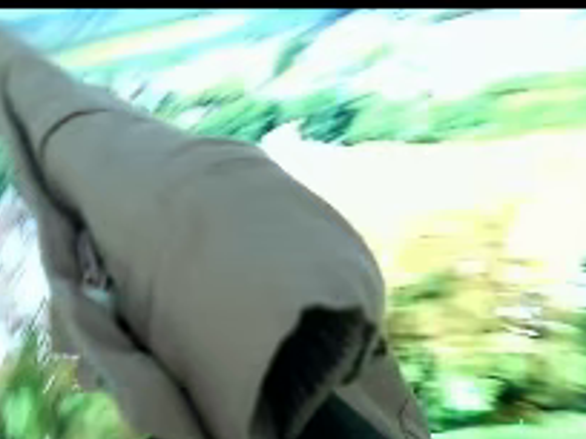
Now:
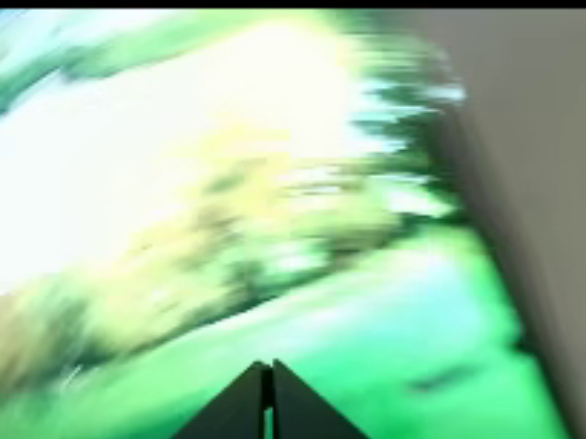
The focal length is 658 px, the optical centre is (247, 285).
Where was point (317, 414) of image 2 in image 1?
on the gripper
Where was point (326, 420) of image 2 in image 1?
on the gripper
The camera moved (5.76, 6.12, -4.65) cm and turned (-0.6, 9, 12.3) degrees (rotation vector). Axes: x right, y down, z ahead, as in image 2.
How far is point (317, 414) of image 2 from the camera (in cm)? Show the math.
Same point in image 1: it moves with the camera, so can't triangulate
Depth ≈ 15.5 cm
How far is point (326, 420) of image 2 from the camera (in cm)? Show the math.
Same point in image 1: it moves with the camera, so can't triangulate
Depth ≈ 15.3 cm
